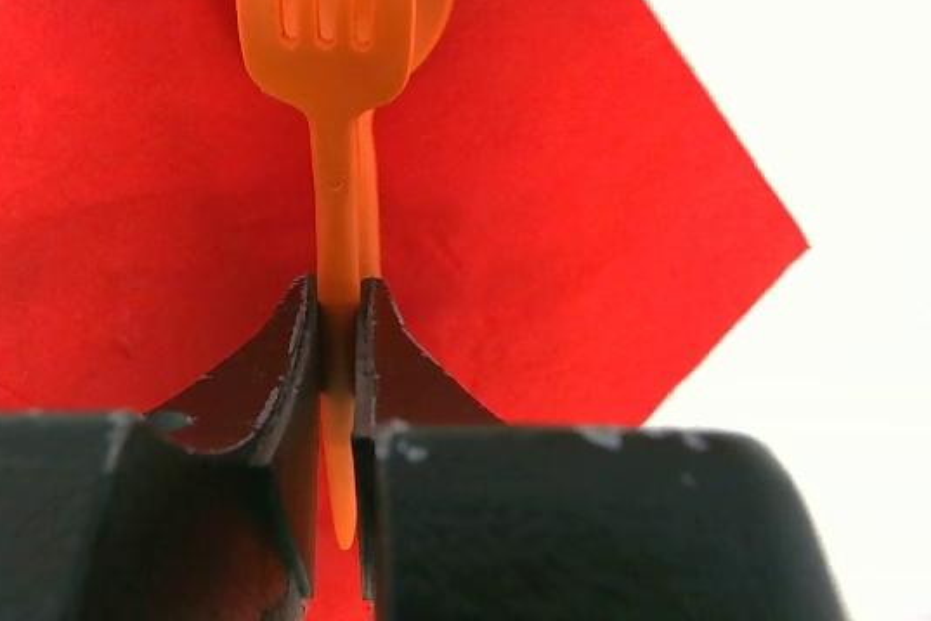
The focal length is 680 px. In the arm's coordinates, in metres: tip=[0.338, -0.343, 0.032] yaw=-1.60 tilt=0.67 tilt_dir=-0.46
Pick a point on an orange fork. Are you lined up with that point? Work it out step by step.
Orange fork: at (335, 75)
Going straight down, the gripper lands at: (336, 271)
Offset right in the picture: about -0.008 m
Offset up in the picture: about 0.049 m
Picture right, in the arm's axes = (cos(yaw), sin(yaw)) = (cos(-1.60), sin(-1.60)) = (-0.029, -1.000)
Picture up, in the arm's axes = (-sin(yaw), cos(yaw)) = (1.000, -0.029)
Move = offset right * picture right + offset up * picture up = -0.008 * (-0.029, -1.000) + 0.049 * (1.000, -0.029) = (0.049, 0.007) m
New position = tip + move = (0.338, -0.343) + (0.049, 0.007) = (0.387, -0.336) m
Distance to move = sqrt(0.049^2 + 0.007^2) = 0.049 m
Lined up (within 0.02 m)? 0.049 >= 0.02, so no
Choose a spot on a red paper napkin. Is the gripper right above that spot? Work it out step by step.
Red paper napkin: at (66, 217)
Going straight down, the gripper lands at: (336, 271)
Offset right in the picture: about -0.057 m
Offset up in the picture: about 0.018 m
Picture right, in the arm's axes = (cos(yaw), sin(yaw)) = (cos(-1.60), sin(-1.60)) = (-0.029, -1.000)
Picture up, in the arm's axes = (-sin(yaw), cos(yaw)) = (1.000, -0.029)
Move = offset right * picture right + offset up * picture up = -0.057 * (-0.029, -1.000) + 0.018 * (1.000, -0.029) = (0.020, 0.056) m
New position = tip + move = (0.338, -0.343) + (0.020, 0.056) = (0.358, -0.287) m
Distance to move = sqrt(0.020^2 + 0.056^2) = 0.059 m
Lined up (within 0.02 m)? 0.059 >= 0.02, so no
